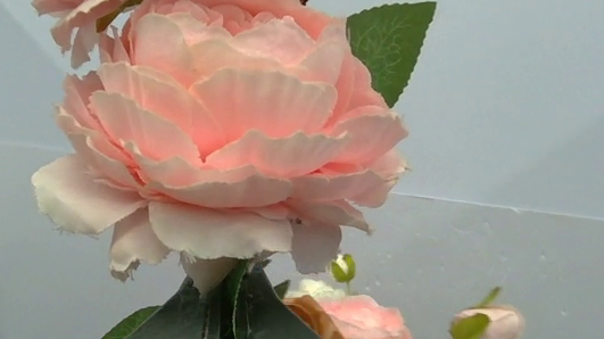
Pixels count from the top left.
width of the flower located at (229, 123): 6.6 centimeters
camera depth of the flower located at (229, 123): 9.1 centimeters
